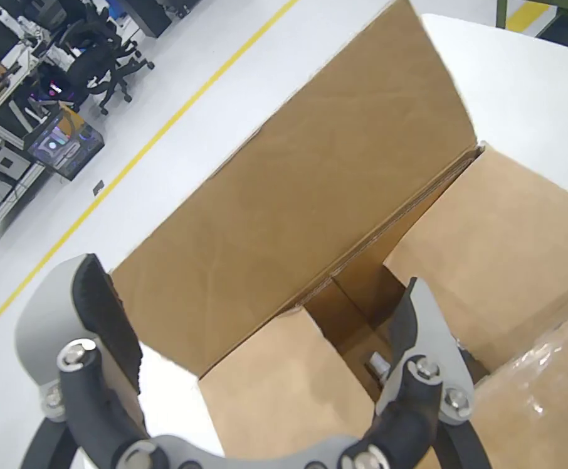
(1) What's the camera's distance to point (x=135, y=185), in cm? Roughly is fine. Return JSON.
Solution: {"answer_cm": 202}
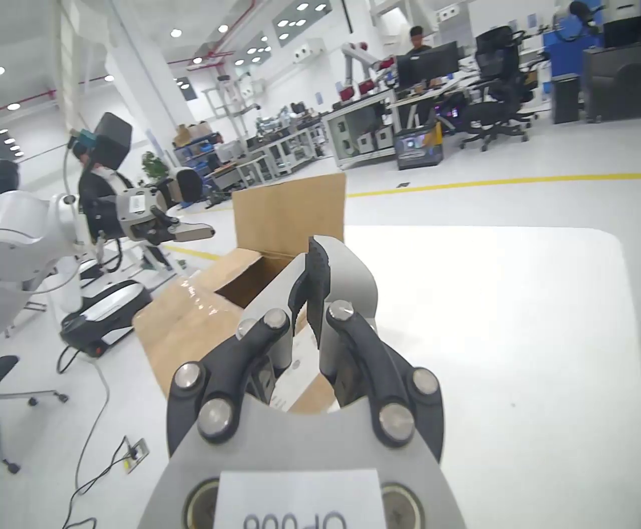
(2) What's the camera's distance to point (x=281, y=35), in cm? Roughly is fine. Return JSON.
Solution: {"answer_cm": 583}
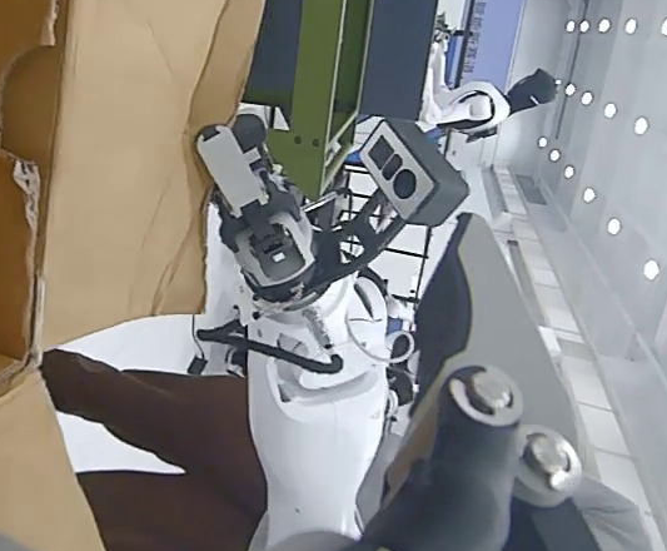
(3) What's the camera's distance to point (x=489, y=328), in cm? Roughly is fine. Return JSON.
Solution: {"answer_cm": 11}
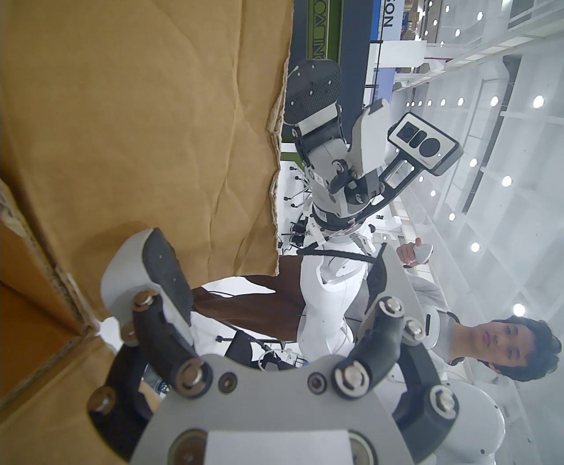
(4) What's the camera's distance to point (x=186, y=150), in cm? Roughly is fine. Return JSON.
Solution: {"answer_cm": 11}
